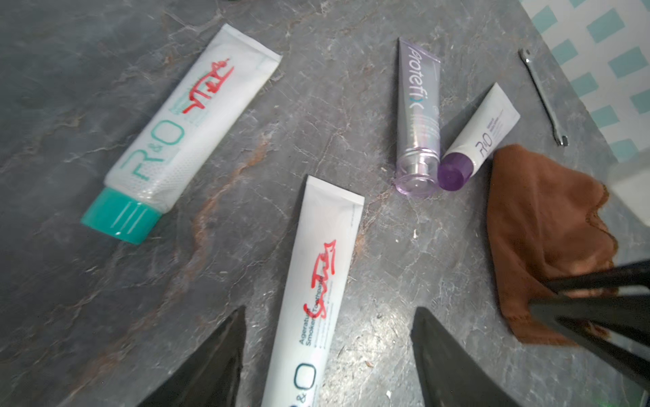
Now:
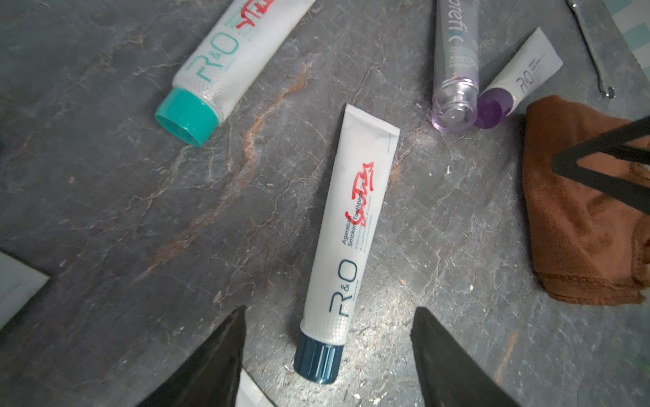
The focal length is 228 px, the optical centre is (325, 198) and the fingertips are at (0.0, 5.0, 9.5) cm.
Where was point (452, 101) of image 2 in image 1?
[414, 171]
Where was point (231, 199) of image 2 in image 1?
[178, 294]
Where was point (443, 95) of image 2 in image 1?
[406, 162]
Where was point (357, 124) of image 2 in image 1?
[319, 198]
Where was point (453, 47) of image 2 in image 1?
[414, 115]
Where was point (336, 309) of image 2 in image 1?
out of view
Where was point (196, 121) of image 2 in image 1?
[132, 223]
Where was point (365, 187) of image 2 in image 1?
[326, 271]
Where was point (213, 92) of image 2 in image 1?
[152, 190]
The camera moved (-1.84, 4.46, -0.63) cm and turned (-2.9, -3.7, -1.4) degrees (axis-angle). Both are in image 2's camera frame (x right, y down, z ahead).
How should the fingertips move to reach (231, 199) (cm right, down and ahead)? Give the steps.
In image 1: (178, 294)
Lens distortion: small
Corrected for the turn = (178, 294) rotated by (2.9, 3.7, 1.4) degrees = (199, 274)
Shift in y = 274 - 199 = 75 px
Pixels from centre = 274 - 198 = 76 px
Depth = (focal length * move down - pixels from centre * move ahead) / shift = (228 * 4.46 - 76 * (-0.63)) / 75 = (1016.88 - (-47.88)) / 75 = 1064.76 / 75 = 14.2 cm
Right of the camera = (x - centre x) * depth / focal length = (231 - 325) * 14.2 / 228 = -5.9 cm
Down from the camera = (y - centre y) * depth / focal length = (199 - 198) * 14.2 / 228 = 0.1 cm
From the fingertips = (right, down, depth) - fingertips = (-5.9, 0.1, 14.2) - (0.0, 5.0, 9.5) = (-5.9, -4.9, 4.7) cm
Would closing now pinch that exact spot? no
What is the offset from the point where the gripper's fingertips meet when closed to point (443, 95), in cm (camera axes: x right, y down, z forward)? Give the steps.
In image 1: (406, 162)
Lens distortion: small
Corrected for the turn = (406, 162) rotated by (2.9, 3.7, 1.4) degrees = (425, 151)
Shift in y = 151 - 95 = 56 px
Pixels from centre = 151 - 198 = -47 px
Depth = (focal length * move down - pixels from centre * move ahead) / shift = (228 * 4.46 - (-47) * (-0.63)) / 56 = (1016.88 - 29.61) / 56 = 987.27 / 56 = 17.6 cm
Right of the camera ≈ 9.0 cm
Down from the camera ≈ -7.5 cm
From the fingertips = (right, down, depth) - fingertips = (9.0, -7.5, 17.6) - (0.0, 5.0, 9.5) = (9.0, -12.5, 8.1) cm
Would closing now pinch that exact spot? no
